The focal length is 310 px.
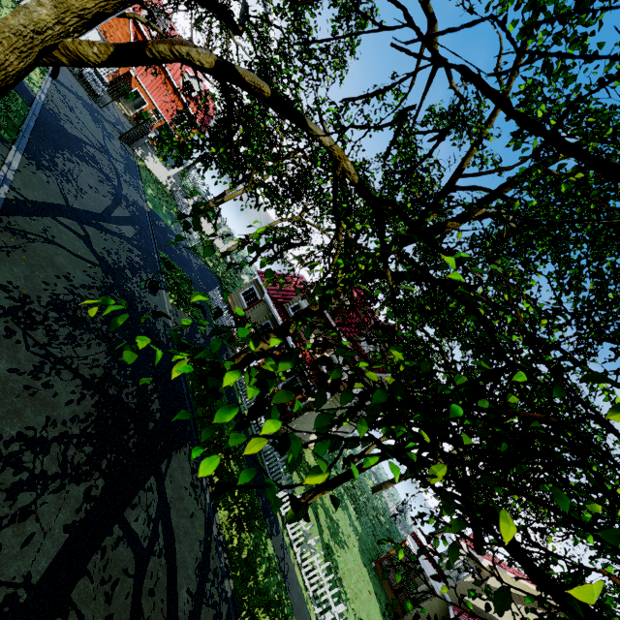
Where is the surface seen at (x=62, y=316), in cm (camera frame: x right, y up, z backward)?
(-618, -16, -774)

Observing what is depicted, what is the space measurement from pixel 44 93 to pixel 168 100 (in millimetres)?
24439

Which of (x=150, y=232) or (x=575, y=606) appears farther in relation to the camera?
(x=150, y=232)

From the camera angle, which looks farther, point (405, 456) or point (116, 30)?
point (116, 30)

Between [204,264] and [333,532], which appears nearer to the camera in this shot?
[333,532]

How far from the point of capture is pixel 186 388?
37.7 ft

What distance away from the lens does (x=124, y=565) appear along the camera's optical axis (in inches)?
221

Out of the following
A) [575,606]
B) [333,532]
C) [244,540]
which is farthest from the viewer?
[333,532]

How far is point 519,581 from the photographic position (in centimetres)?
1795

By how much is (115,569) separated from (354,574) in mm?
15189

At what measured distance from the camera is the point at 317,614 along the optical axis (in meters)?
10.4

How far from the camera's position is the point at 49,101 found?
15.2m

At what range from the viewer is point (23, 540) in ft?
14.7

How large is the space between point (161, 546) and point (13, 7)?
2809 cm

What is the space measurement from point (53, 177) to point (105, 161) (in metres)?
7.83

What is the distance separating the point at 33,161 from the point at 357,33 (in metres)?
14.2

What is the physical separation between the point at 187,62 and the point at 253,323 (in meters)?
18.6

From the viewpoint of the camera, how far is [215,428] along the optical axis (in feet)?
7.16

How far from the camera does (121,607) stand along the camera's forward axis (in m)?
5.17

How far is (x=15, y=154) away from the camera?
391 inches

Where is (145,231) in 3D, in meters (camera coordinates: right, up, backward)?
(-9.23, 4.44, -17.42)

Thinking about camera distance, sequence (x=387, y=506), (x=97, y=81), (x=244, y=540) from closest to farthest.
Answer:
(x=244, y=540) → (x=97, y=81) → (x=387, y=506)

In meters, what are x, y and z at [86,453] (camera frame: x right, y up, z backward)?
(-4.46, -2.88, -6.20)
